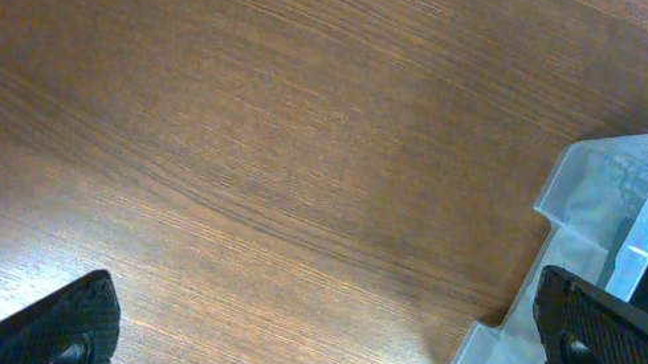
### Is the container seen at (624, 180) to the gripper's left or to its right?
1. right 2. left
1

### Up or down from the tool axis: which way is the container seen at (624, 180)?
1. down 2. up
1

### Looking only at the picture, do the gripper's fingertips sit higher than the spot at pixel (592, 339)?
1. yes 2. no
1

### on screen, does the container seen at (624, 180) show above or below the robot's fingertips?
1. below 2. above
2

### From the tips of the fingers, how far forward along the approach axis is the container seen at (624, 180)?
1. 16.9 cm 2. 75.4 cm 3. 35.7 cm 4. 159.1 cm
1

